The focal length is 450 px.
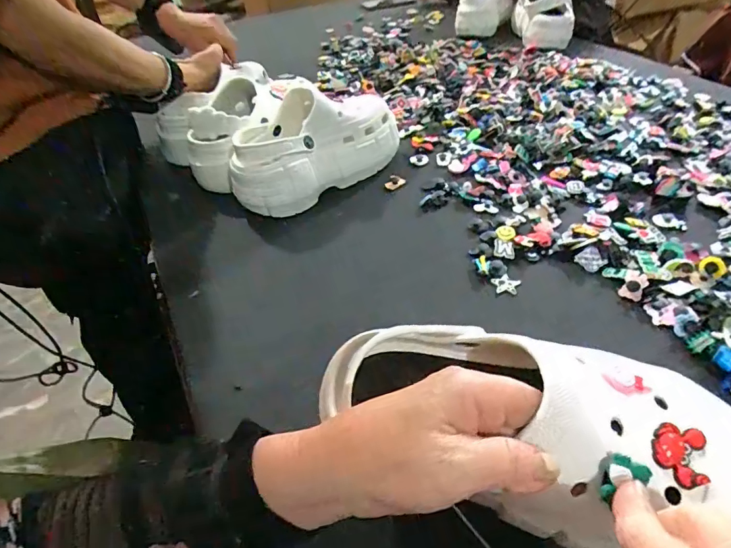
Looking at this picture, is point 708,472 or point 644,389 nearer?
point 708,472

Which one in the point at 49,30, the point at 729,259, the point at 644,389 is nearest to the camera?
the point at 644,389

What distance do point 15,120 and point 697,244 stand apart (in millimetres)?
777

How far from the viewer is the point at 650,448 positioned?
229 millimetres

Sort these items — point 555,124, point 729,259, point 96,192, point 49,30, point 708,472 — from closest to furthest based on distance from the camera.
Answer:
point 708,472 < point 729,259 < point 49,30 < point 96,192 < point 555,124

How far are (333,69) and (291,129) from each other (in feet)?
1.391

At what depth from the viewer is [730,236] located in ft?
1.589

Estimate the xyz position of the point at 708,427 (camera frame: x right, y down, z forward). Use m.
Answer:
(0.179, 0.080, 0.237)

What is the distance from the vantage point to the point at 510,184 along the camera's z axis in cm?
57.7

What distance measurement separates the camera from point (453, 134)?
27.38 inches

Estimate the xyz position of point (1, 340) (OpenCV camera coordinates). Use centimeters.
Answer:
(-125.5, 22.8, 156.7)

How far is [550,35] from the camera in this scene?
94.9 centimetres

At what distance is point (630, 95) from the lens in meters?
0.765

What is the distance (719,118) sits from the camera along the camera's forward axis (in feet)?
2.262

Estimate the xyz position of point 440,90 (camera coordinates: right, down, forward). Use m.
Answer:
(0.137, -0.332, 0.823)

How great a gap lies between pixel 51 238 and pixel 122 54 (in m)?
0.302

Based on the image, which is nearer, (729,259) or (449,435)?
(449,435)

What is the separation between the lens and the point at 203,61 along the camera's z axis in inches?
27.44

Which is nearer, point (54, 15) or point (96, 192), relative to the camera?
point (54, 15)

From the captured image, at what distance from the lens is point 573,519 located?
23.1 centimetres

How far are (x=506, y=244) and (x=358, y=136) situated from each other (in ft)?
0.813

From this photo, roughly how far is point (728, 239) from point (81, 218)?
0.807m

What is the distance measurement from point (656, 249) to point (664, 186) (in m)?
0.128
